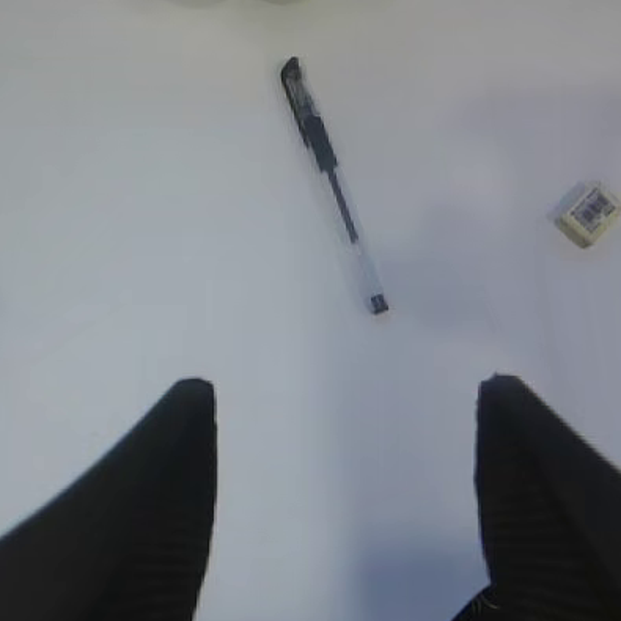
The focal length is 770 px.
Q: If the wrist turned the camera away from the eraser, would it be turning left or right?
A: left
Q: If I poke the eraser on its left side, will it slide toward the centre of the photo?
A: no
